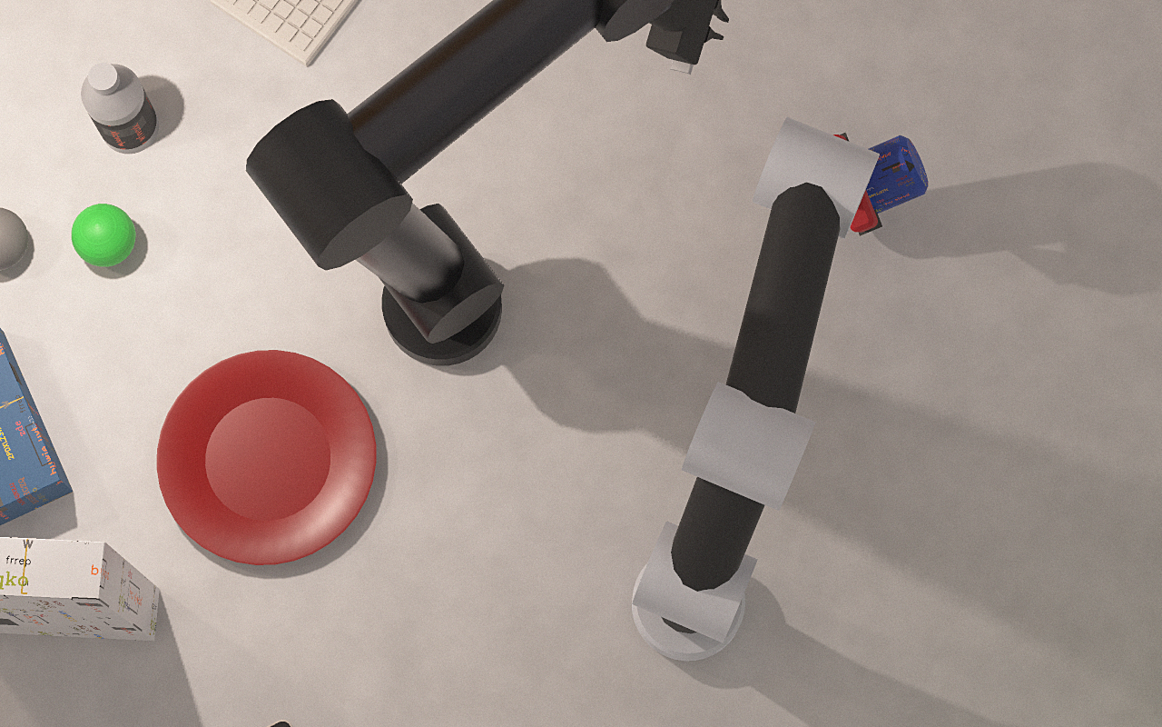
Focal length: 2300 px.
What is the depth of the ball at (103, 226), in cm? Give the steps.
True size ≈ 6.5 cm
Edges: (100, 266), (106, 204)
Size in the image = √((106 - 100)² + (266 - 204)²) = 62 px
Distance from the camera = focal length × true size / size in the image = 2300 × 6.5 / 62 = 241.1 cm
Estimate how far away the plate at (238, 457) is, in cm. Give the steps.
True size ≈ 22.6 cm
Edges: (157, 457), (375, 457)
Size in the image = 375 - 157 = 218 px
Distance from the camera = focal length × true size / size in the image = 2300 × 22.6 / 218 = 238.4 cm
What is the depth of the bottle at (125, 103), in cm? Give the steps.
True size ≈ 6.0 cm
Edges: (94, 121), (144, 93)
Size in the image = √((144 - 94)² + (121 - 93)²) = 57 px
Distance from the camera = focal length × true size / size in the image = 2300 × 6.0 / 57 = 242.1 cm
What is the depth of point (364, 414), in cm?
239.5
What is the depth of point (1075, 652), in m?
2.352
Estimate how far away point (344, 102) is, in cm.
249.8
